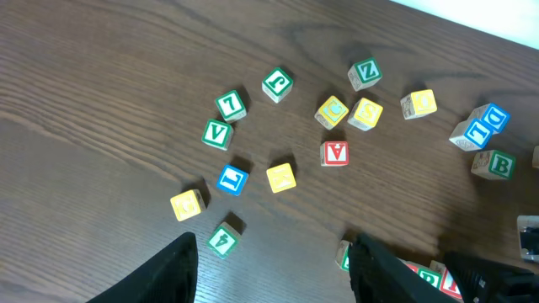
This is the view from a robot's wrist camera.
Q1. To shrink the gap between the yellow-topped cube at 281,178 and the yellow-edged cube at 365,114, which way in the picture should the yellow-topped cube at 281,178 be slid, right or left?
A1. Right.

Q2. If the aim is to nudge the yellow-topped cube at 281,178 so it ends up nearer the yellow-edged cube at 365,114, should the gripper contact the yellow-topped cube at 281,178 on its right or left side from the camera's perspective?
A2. Left.

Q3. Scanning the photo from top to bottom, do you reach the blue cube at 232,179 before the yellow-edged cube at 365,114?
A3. No.

